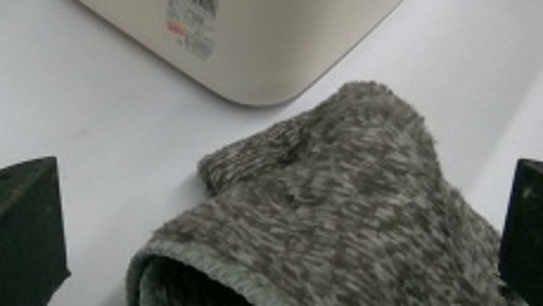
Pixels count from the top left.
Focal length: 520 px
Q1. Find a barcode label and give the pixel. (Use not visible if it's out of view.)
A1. x=193, y=13

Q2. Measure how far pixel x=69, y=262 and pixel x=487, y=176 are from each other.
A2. 19.8 cm

